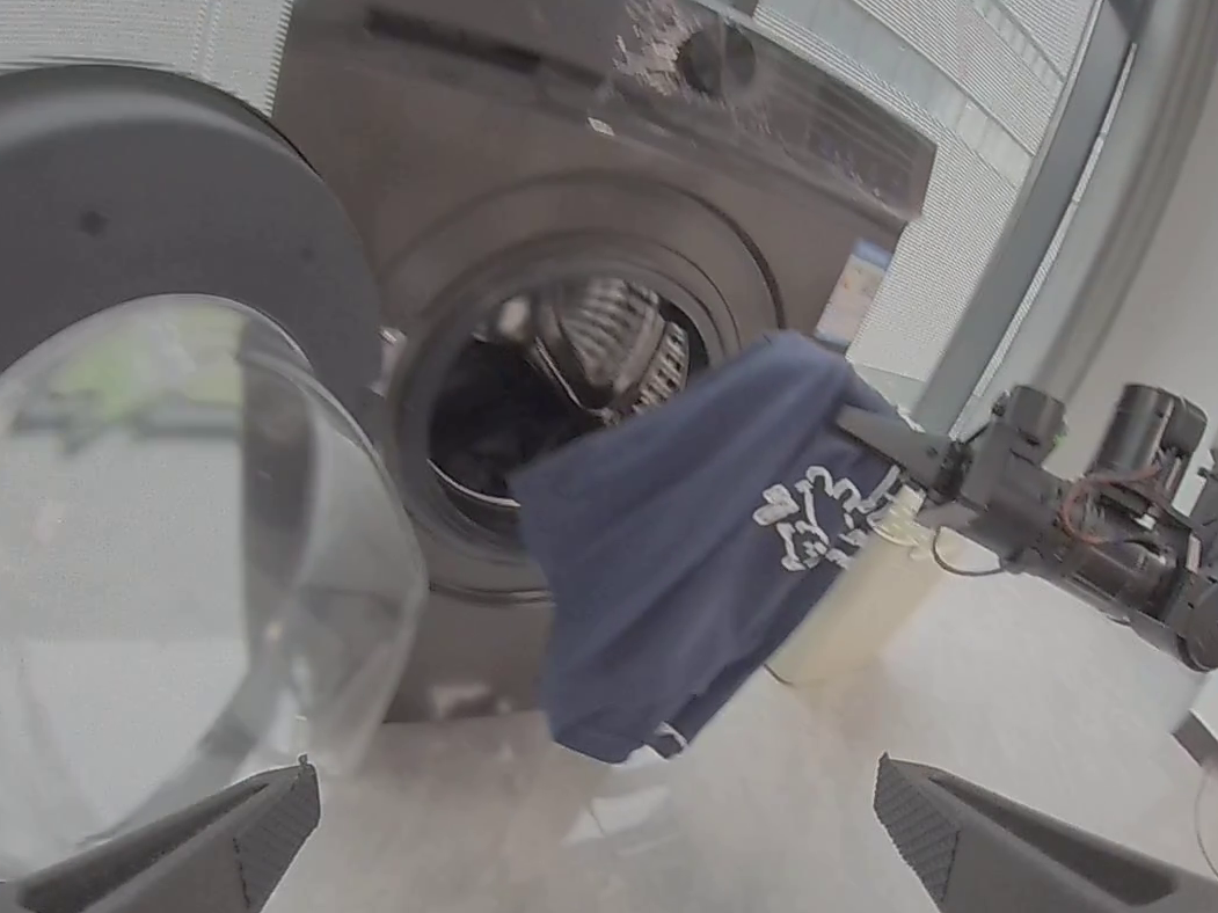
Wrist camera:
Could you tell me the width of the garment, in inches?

Around 9.6 inches

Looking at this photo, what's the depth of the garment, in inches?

Around 14.0 inches

